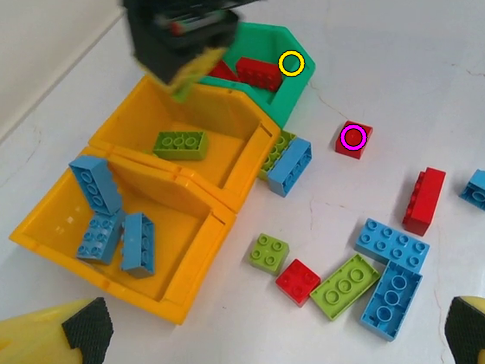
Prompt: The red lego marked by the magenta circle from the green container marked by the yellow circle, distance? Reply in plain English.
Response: Going straight from the red lego marked by the magenta circle to the green container marked by the yellow circle covers 5.6 inches.

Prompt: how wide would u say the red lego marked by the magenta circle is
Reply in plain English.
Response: A gripper closing on the red lego marked by the magenta circle needs an opening of about 1.4 inches.

